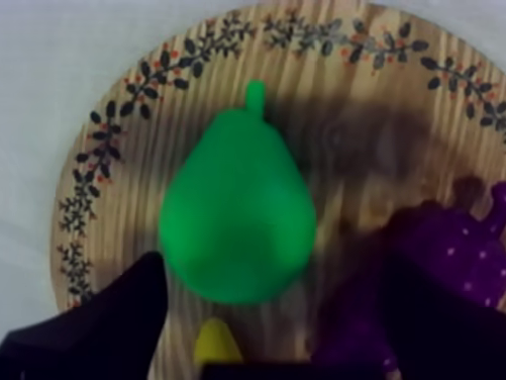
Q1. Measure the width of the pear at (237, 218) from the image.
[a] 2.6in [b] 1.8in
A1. a

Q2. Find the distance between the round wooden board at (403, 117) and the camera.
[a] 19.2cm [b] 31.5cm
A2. a

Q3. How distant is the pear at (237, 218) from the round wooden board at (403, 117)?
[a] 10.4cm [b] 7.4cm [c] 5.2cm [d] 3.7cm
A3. a

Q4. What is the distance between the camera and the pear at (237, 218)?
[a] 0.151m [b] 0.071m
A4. a

